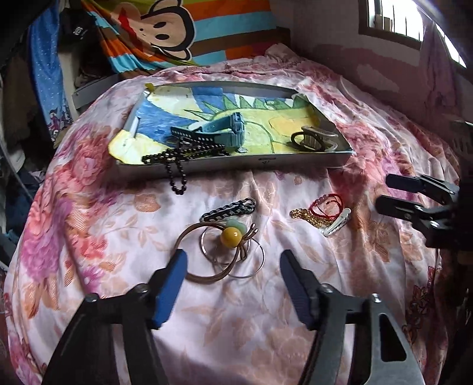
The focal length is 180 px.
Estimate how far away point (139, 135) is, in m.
0.229
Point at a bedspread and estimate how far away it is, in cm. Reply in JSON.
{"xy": [92, 234], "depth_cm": 14.1}
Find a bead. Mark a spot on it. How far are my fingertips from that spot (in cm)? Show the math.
Where the fingertips would meet: at (233, 253), depth ~ 13.1 cm
Bead: at (230, 237), depth ~ 14.8 cm
Ahead = object depth - fingertip depth = 14.8 - 13.1 = 1.7 cm
Right of the fingertips ~ -0.2 cm
Down from the fingertips ~ -0.9 cm
Distance = sqrt(ahead**2 + right**2 + down**2) = sqrt(1.7**2 + (-0.2)**2 + (-0.9)**2) = 1.9 cm
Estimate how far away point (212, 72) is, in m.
0.904
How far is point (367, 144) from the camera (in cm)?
27.5
